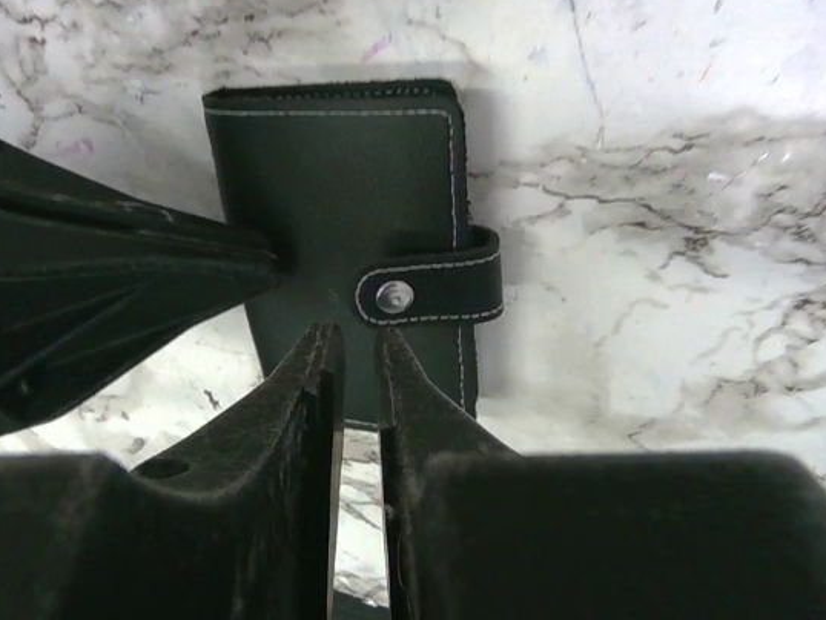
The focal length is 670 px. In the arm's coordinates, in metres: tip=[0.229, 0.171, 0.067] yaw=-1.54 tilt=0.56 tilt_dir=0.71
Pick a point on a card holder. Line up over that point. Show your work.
Card holder: at (338, 155)
Going straight down, the gripper lands at: (406, 279)
Error right in the image ≈ -0.021 m
Error up in the image ≈ 0.030 m
Image right, in the arm's axes = (cos(yaw), sin(yaw)) = (cos(-1.54), sin(-1.54)) = (0.031, -1.000)
Image up, in the arm's axes = (-sin(yaw), cos(yaw)) = (1.000, 0.031)
Move = error right × image right + error up × image up = -0.021 × (0.031, -1.000) + 0.030 × (1.000, 0.031) = (0.029, 0.022) m
Target = tip + move = (0.229, 0.171) + (0.029, 0.022) = (0.258, 0.193) m
Distance to move = √(0.029² + 0.022²) = 0.036 m
Lined up before the move (within 0.02 m)? 0.036 ≥ 0.02, so no
